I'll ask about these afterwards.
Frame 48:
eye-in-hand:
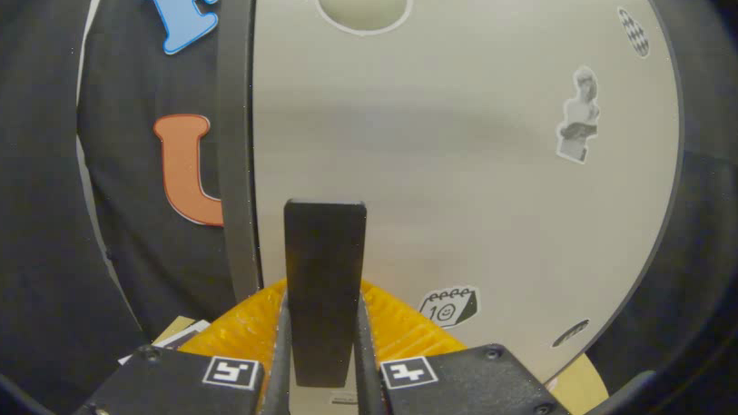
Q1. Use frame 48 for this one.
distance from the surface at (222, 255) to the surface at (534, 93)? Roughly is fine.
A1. 77 cm

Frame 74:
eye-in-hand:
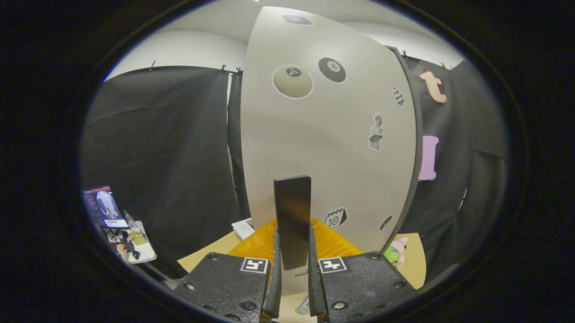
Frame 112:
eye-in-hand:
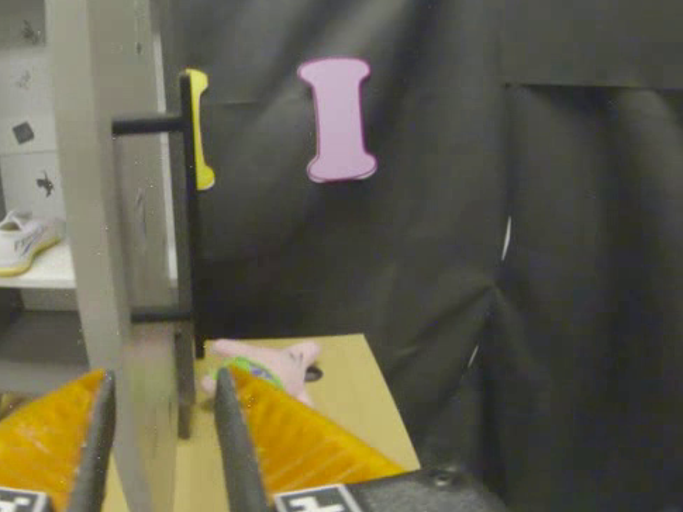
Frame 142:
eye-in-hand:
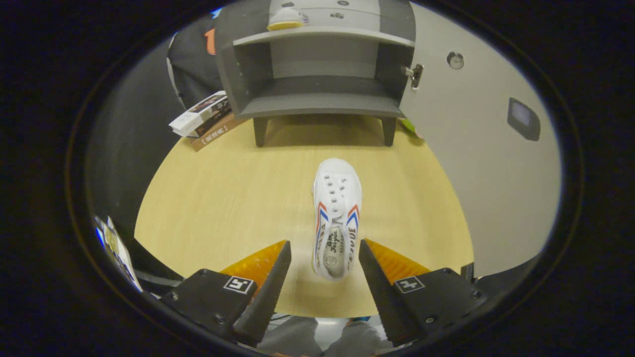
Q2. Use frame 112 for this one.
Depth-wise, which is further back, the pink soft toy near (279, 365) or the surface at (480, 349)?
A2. the surface at (480, 349)

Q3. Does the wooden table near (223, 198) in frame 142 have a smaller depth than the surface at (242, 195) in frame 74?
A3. yes

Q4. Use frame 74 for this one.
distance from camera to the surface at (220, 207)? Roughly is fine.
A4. 114 cm

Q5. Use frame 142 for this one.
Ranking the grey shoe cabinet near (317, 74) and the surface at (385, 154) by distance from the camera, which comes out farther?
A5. the grey shoe cabinet near (317, 74)

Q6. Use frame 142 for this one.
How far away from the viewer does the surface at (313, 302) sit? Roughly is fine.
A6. 19 cm

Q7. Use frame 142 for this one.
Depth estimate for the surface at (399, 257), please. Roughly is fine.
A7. 11 cm

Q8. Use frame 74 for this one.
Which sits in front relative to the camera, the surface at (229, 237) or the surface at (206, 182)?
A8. the surface at (229, 237)

